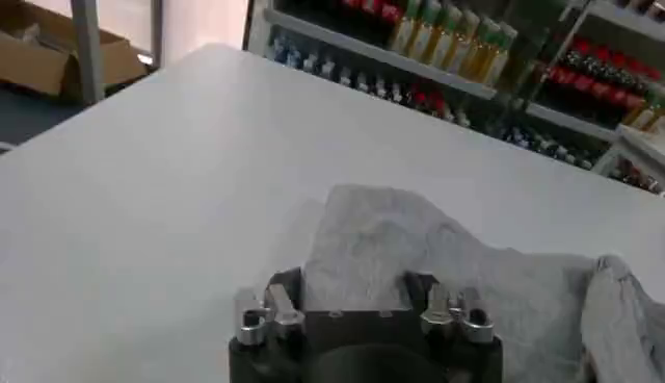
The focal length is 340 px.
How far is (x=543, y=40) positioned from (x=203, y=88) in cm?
112.8

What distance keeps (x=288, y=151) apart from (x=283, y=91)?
0.158 metres

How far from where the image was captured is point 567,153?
55.52 inches

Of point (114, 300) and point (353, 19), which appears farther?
point (353, 19)

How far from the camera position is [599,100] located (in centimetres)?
128.5

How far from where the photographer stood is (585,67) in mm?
1226

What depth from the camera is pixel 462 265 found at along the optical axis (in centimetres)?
27.8

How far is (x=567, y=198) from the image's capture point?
0.486 meters

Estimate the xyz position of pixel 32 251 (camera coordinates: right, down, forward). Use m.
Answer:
(-0.171, 0.031, 0.193)

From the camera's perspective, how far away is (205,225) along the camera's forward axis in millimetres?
247

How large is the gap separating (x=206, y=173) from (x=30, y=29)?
206.2 cm

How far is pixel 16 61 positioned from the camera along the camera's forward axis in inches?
56.91

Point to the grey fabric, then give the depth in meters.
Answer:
(436, 260), 0.270 meters

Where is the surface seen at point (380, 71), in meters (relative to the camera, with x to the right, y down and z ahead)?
(0.200, -0.527, 1.452)

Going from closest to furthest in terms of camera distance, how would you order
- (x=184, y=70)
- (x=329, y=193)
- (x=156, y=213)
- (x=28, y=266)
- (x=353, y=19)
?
(x=28, y=266), (x=156, y=213), (x=329, y=193), (x=184, y=70), (x=353, y=19)

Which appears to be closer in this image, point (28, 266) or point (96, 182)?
point (28, 266)

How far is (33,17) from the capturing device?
5.645 feet

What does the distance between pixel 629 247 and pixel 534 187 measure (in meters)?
0.127
